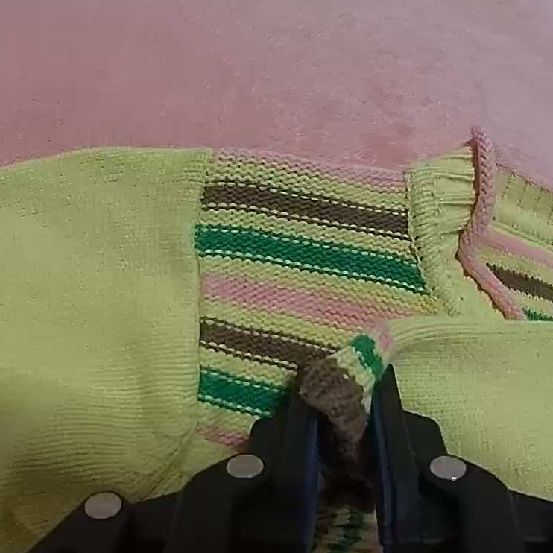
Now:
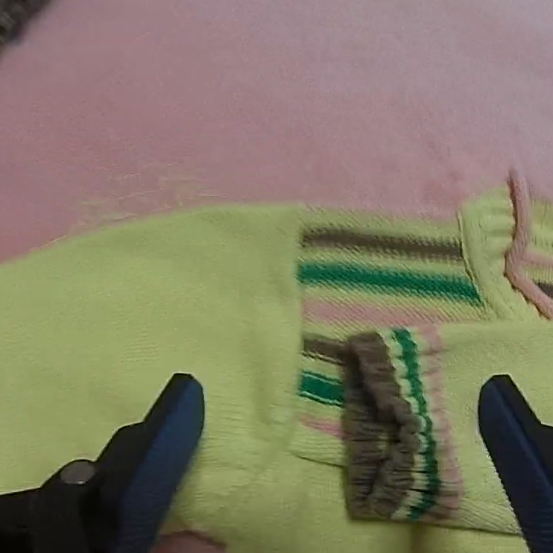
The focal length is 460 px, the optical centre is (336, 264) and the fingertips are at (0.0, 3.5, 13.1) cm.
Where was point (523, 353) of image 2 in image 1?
[472, 359]
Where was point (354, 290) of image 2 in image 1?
[268, 265]
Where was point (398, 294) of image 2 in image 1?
[323, 273]
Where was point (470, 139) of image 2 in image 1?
[426, 91]
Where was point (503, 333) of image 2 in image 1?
[454, 333]
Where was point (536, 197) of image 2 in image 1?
[500, 166]
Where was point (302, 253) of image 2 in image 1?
[204, 212]
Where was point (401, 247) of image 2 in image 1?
[331, 212]
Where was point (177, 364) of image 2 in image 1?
[46, 351]
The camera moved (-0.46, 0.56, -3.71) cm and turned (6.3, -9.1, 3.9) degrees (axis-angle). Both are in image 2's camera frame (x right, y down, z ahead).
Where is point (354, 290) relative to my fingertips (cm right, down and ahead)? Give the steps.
In image 1: (268, 265)
Lens distortion: small
Corrected for the turn = (268, 265) rotated by (-6.3, 9.1, -3.9) degrees = (343, 318)
Shift in y = 318 - 290 = 28 px
Pixels from centre = 318 - 264 = 54 px
Depth = (focal length * move down - pixels from centre * move ahead) / shift = (460 * 0.56 - 54 * (-3.71)) / 28 = (257.6 - (-200.34)) / 28 = 457.94 / 28 = 16.4 cm
Right of the camera = (x - centre x) * depth / focal length = (354 - 336) * 16.4 / 460 = 0.6 cm
Down from the camera = (y - centre y) * depth / focal length = (290 - 264) * 16.4 / 460 = 0.9 cm
From the fingertips = (right, down, depth) - fingertips = (0.6, 0.9, 16.4) - (0.0, 3.5, 13.1) = (0.6, -2.6, 3.3) cm
Would closing now pinch that exact spot? no
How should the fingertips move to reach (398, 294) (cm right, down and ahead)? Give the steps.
In image 1: (323, 273)
Lens distortion: small
Corrected for the turn = (323, 273) rotated by (-6.3, 9.1, -3.9) degrees = (399, 323)
Shift in y = 323 - 294 = 29 px
Pixels from centre = 323 - 264 = 59 px
Depth = (focal length * move down - pixels from centre * move ahead) / shift = (460 * 0.56 - 59 * (-3.71)) / 29 = (257.6 - (-218.89)) / 29 = 476.49 / 29 = 16.4 cm
Right of the camera = (x - centre x) * depth / focal length = (398 - 336) * 16.4 / 460 = 2.2 cm
Down from the camera = (y - centre y) * depth / focal length = (294 - 264) * 16.4 / 460 = 1.1 cm
From the fingertips = (right, down, depth) - fingertips = (2.2, 1.1, 16.4) - (0.0, 3.5, 13.1) = (2.2, -2.4, 3.3) cm
Would closing now pinch that exact spot? no
